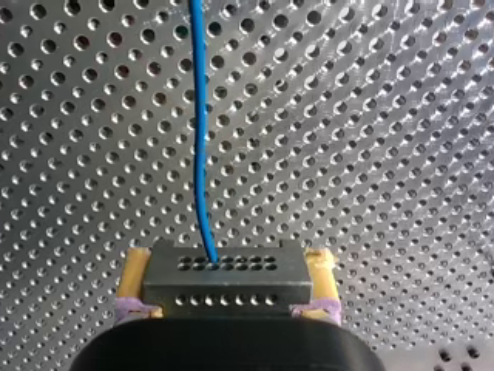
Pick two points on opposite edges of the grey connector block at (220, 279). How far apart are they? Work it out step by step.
True span ≈ 4.1 cm
Edges: (142, 279), (309, 279)
Span in the image = 309 − 142 = 167 px
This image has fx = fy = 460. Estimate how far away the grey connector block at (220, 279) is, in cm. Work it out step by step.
Distance = focal length × true span ÷ span in the image = 460 × 4.1 ÷ 167 = 11.3 cm
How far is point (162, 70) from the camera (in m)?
0.293
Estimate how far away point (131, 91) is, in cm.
30.1
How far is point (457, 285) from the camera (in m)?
0.425
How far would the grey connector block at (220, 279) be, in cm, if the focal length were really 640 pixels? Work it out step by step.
Distance = focal length × true span ÷ span in the image = 640 × 4.1 ÷ 167 = 15.7 cm
